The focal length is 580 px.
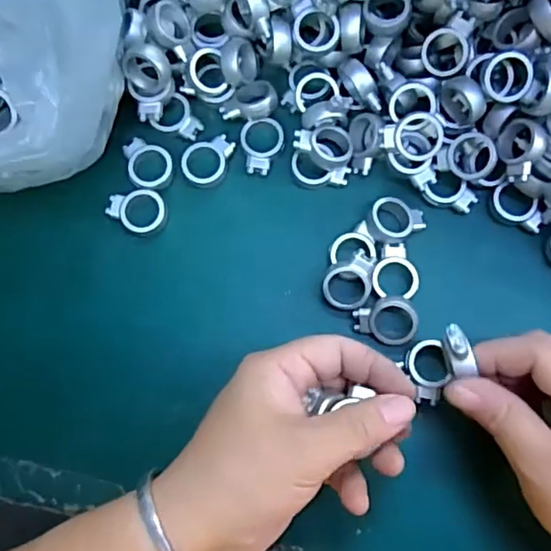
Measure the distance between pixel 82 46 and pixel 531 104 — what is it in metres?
0.23

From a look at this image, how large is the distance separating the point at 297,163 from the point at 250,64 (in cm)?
6.7

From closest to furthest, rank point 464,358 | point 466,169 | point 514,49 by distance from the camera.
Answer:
1. point 464,358
2. point 514,49
3. point 466,169

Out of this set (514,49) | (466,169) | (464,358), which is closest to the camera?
(464,358)

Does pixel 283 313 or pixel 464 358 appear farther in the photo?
pixel 283 313

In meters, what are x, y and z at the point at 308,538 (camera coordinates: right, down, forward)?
(0.017, 0.137, 0.306)

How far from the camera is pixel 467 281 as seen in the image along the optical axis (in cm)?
32.5

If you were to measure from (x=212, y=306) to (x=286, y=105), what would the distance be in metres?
0.13

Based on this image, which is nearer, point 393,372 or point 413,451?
point 393,372

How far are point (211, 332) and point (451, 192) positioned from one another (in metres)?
0.16

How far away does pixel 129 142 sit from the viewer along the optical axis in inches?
13.47

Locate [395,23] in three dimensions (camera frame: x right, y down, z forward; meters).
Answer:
(0.066, -0.138, 0.311)

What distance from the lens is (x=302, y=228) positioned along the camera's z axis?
13.20 inches

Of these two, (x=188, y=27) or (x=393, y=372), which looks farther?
(x=188, y=27)

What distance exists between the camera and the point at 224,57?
325 millimetres

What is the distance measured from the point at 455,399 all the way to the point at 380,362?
0.119ft

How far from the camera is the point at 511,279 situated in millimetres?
326

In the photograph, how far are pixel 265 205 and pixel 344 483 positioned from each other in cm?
15.9

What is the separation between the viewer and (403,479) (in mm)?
310

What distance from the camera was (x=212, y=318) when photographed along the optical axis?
33.5 cm

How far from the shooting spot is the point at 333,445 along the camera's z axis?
236mm

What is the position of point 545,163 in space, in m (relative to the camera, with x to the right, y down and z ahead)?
(0.150, -0.062, 0.315)

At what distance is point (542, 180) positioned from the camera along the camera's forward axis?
316 mm
